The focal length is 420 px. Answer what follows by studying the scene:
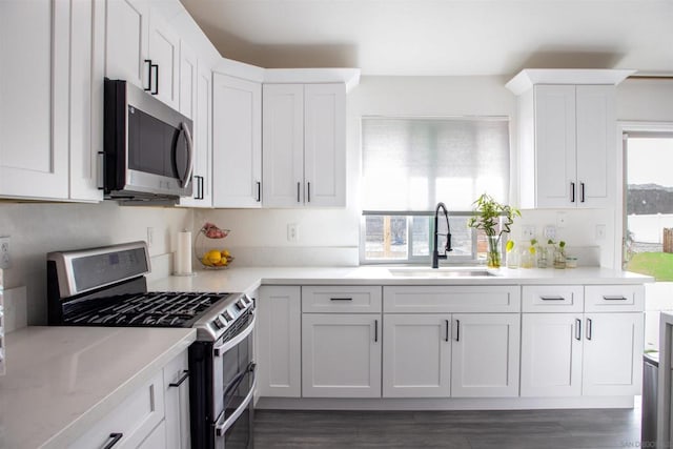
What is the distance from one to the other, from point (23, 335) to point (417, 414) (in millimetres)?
2207

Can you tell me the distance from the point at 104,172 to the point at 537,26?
8.63 ft

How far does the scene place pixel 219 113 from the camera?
2641 millimetres

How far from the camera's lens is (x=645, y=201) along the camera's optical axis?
3367 mm

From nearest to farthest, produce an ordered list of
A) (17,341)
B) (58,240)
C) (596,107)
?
(17,341) < (58,240) < (596,107)

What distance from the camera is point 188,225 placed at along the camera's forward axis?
3.12 metres

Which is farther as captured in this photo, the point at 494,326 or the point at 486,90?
the point at 486,90

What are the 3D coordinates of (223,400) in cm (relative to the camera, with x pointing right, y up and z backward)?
(-42, -65, -154)

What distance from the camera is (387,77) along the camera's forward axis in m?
3.24

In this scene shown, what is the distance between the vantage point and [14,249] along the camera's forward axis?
1436mm

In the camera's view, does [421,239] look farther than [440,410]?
Yes

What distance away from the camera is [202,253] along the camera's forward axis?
316 centimetres

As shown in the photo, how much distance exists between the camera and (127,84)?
1422mm

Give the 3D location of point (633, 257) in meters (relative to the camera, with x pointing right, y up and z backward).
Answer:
(2.41, -0.26, -3.38)

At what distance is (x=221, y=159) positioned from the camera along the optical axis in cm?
263

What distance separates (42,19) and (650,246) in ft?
13.4

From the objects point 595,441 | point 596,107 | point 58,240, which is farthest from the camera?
point 596,107

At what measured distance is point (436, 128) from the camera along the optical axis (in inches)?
128

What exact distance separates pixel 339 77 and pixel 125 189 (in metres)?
1.86

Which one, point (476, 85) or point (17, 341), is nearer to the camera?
point (17, 341)

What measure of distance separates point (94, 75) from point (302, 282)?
162 cm

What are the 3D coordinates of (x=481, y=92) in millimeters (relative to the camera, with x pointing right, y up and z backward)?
(1129, 1035, -3258)

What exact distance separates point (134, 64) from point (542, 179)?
2627 millimetres
